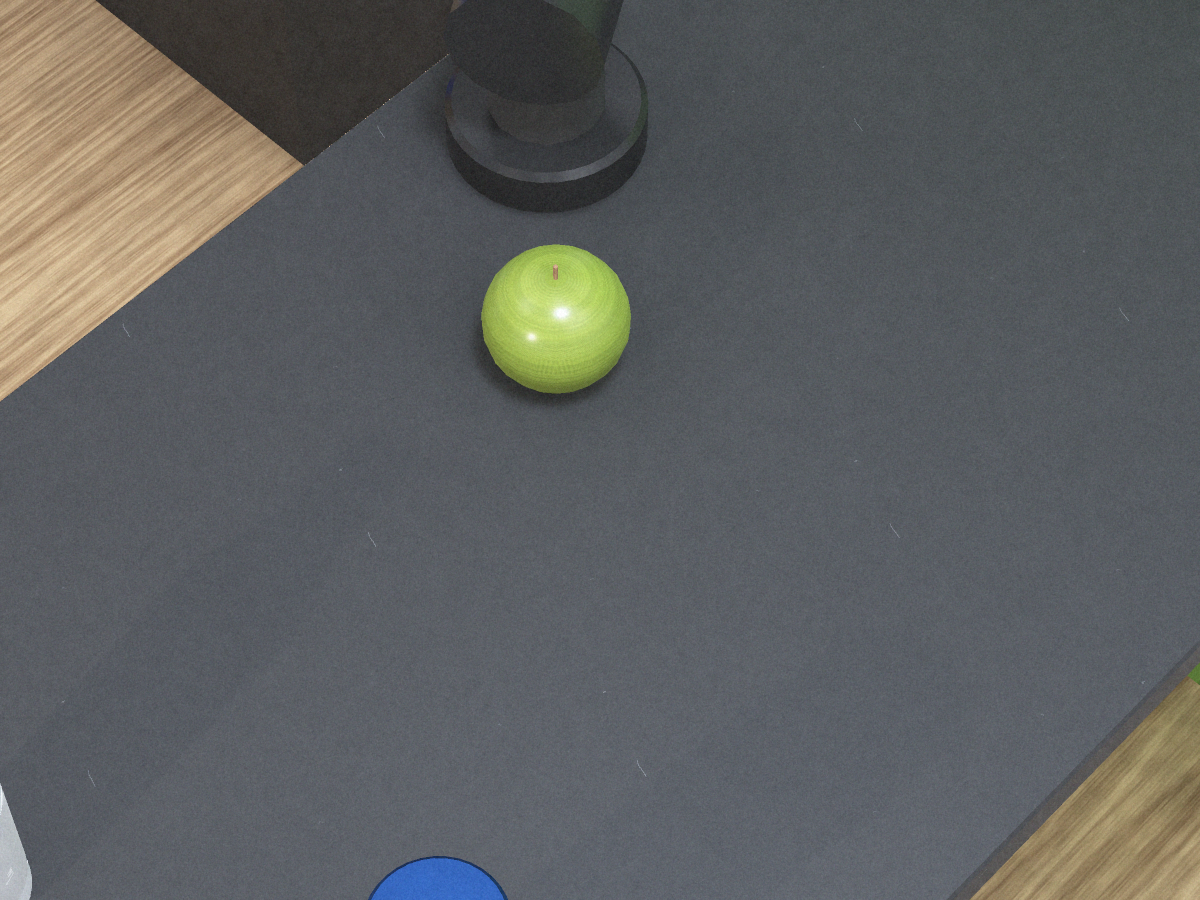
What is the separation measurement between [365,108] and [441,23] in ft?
0.35

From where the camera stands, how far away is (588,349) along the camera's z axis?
62.64 inches

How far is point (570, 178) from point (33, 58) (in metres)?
1.31

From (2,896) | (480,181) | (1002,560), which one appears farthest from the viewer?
(480,181)

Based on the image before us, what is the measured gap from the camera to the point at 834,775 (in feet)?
4.97

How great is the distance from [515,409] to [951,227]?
27.3cm

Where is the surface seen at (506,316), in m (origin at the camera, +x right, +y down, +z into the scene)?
(-0.049, -0.070, 1.593)

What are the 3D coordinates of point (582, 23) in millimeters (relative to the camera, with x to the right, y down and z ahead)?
(-9, -222, 1577)

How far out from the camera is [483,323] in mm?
1613

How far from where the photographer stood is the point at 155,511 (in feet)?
5.24

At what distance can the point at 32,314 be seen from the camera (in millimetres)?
2701

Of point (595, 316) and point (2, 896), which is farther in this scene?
point (595, 316)

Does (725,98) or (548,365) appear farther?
(725,98)

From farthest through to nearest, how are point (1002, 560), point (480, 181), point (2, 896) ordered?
point (480, 181) → point (1002, 560) → point (2, 896)

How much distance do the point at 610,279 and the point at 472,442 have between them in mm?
115

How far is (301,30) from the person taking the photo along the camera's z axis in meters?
2.65

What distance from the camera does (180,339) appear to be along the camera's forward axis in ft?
5.44

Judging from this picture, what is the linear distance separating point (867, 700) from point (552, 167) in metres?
0.36

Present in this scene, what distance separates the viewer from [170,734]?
1.53 metres

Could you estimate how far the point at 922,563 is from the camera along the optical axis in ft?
5.19

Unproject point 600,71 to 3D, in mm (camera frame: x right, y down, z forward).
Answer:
(0, -200, 1605)

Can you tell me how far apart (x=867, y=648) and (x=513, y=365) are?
23.9 cm

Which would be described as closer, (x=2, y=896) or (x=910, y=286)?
(x=2, y=896)
